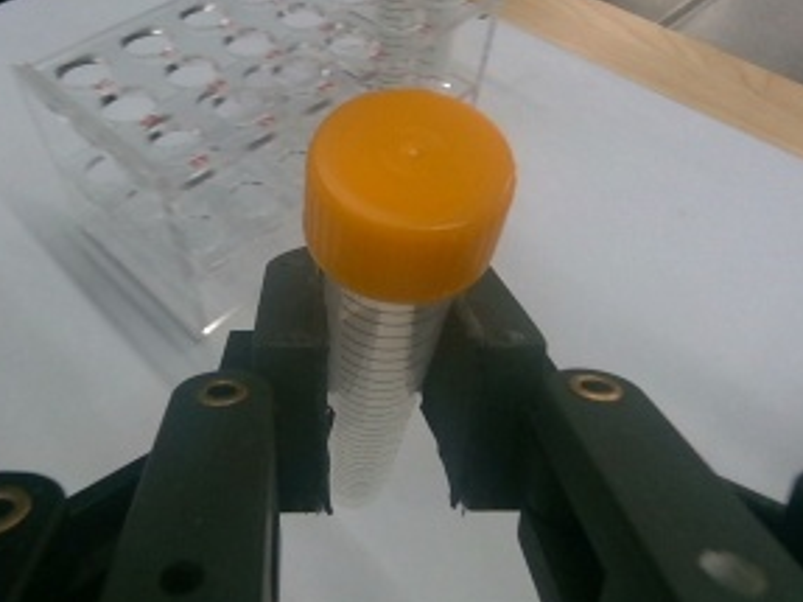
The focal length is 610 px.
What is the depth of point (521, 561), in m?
0.17
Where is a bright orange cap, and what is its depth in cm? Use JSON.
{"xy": [409, 169], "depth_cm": 5.2}
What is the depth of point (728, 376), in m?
0.21
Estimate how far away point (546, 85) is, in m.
0.31
